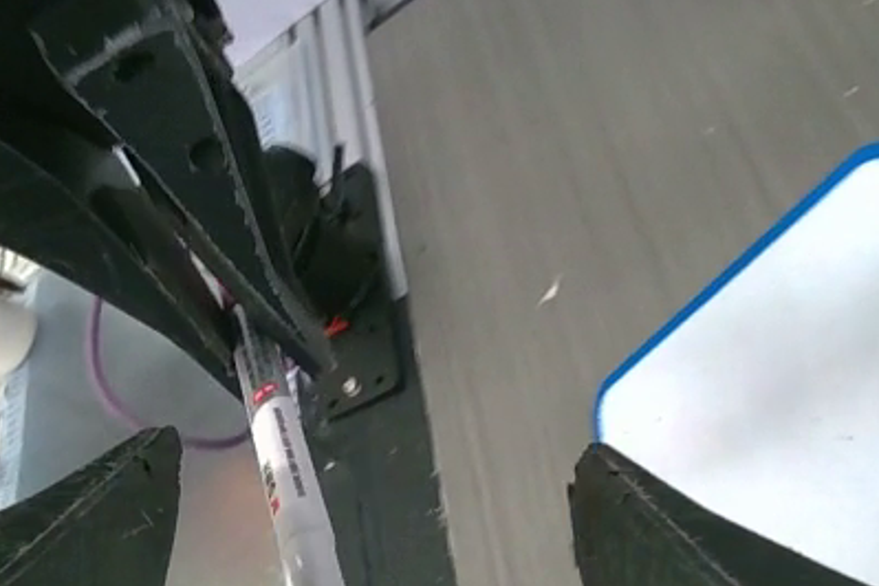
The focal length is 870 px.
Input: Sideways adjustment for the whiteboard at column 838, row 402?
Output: right 15.3 centimetres
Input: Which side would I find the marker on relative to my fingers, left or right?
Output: left
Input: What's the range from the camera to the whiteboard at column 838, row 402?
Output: 28.7 centimetres
